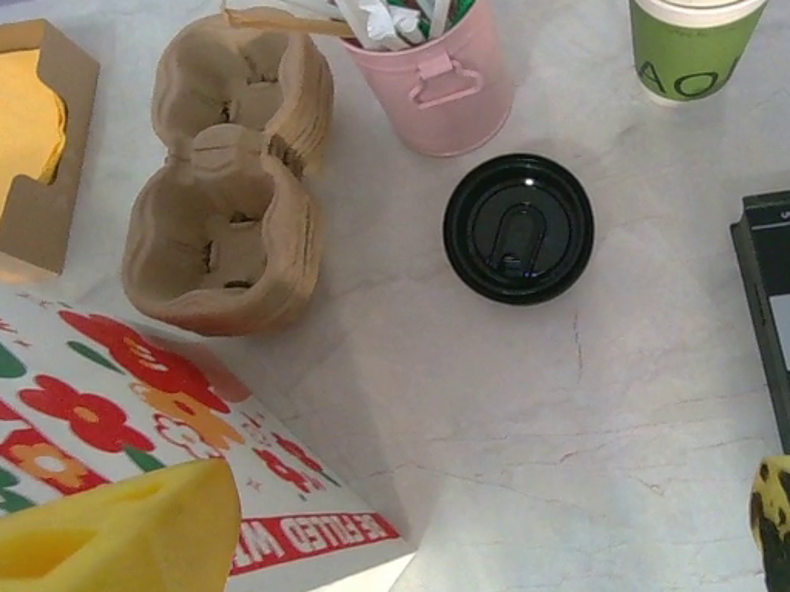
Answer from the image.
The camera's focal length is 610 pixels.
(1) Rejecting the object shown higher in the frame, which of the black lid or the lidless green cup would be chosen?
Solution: the black lid
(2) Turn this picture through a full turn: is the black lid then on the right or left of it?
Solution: right
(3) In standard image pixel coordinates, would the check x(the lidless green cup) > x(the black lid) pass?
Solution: yes
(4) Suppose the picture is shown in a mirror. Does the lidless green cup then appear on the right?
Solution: no
